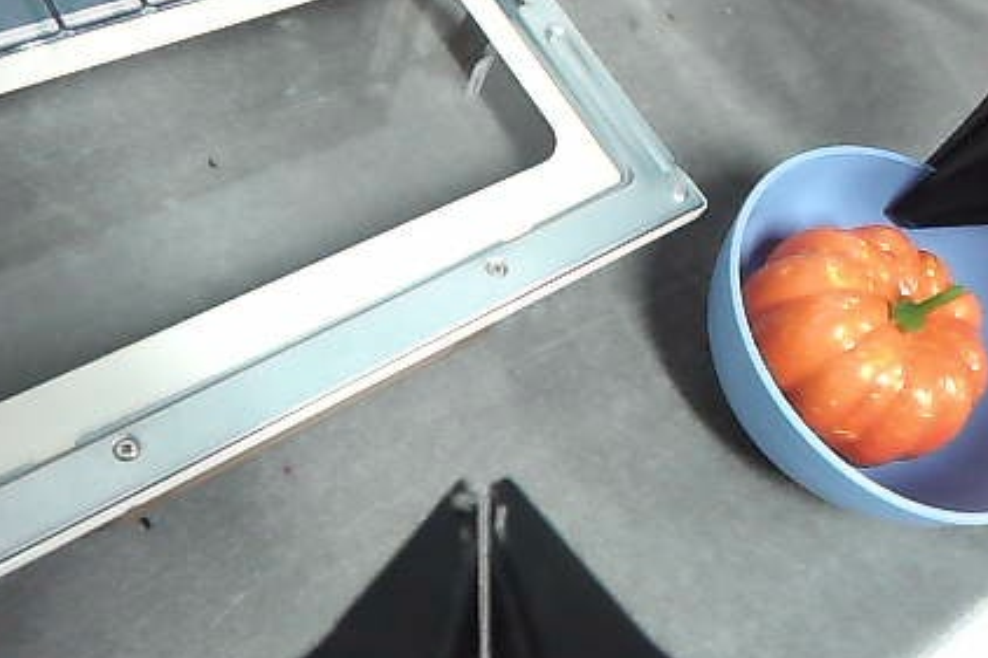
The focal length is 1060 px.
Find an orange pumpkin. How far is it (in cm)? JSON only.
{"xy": [867, 329], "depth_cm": 34.3}
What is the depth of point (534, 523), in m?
0.106
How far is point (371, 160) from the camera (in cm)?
38.4
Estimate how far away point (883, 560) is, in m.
0.372
